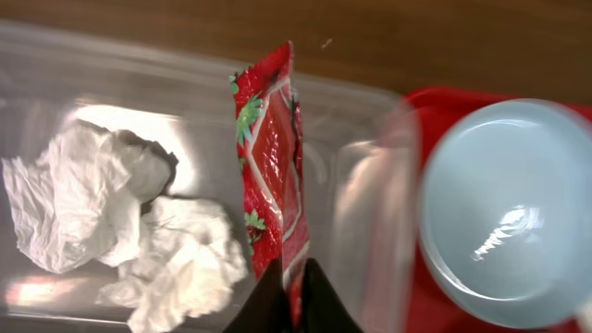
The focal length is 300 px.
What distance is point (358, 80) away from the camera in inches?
10.31

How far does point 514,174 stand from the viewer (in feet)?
0.895

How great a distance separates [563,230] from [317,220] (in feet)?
0.752

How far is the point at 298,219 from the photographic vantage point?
3.41 inches

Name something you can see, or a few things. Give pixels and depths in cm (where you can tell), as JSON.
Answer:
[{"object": "clear tub", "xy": [370, 121]}, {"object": "red snack wrapper", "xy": [273, 176], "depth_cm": 9.2}]

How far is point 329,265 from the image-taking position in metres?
0.250

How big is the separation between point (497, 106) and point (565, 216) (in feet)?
0.409

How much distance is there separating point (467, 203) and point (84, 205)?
0.972 ft

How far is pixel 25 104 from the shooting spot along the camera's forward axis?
0.755 ft

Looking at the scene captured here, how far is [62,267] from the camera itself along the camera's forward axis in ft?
0.600

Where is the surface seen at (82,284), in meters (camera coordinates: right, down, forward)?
(-0.162, 0.089, 0.226)

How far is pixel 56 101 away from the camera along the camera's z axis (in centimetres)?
23.3

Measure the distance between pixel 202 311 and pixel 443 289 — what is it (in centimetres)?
19.8

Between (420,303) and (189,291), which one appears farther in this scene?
(420,303)

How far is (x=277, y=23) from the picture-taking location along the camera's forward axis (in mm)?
257

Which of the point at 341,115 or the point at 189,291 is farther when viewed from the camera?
the point at 341,115

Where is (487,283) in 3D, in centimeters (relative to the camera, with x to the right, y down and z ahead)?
(17.2, 10.4, 26.6)

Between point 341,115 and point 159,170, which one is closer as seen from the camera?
point 159,170
